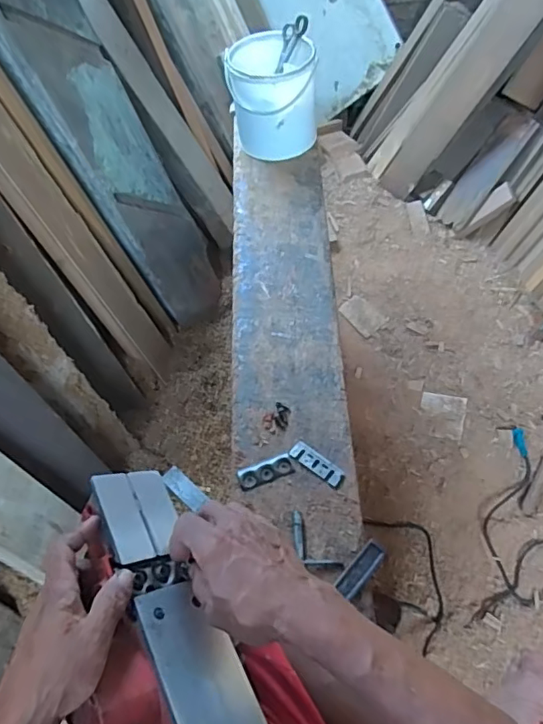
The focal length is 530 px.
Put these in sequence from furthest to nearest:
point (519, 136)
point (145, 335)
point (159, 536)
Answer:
point (519, 136) → point (145, 335) → point (159, 536)

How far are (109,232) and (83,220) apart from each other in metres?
0.07

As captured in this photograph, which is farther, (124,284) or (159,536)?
(124,284)

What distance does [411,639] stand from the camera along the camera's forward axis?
116.5cm

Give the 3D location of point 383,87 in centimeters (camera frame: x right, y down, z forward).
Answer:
(40.8, -100.1, 192.9)

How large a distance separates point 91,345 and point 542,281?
1299mm

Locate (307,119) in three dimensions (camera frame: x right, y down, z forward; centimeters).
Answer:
(7.4, -50.6, 110.3)

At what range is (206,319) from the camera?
5.279ft

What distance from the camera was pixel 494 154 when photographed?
1677 millimetres

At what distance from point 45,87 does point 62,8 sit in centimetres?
15.7

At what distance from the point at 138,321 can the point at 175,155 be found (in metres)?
0.51

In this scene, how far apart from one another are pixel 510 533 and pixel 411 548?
23.7 centimetres

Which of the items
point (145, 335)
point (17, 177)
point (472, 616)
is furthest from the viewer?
point (145, 335)

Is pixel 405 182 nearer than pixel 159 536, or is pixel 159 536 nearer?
pixel 159 536

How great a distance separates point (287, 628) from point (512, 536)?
1060 mm

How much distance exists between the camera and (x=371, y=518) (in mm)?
1328

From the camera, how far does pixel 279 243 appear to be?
100.9 cm

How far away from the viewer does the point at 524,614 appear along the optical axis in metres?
1.17

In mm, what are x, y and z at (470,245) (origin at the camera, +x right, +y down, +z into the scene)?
(659, -385, 1748)

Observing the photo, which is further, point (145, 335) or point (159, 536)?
point (145, 335)

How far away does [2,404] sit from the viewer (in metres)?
0.90

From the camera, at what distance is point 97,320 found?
4.134 feet

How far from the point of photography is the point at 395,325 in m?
1.62
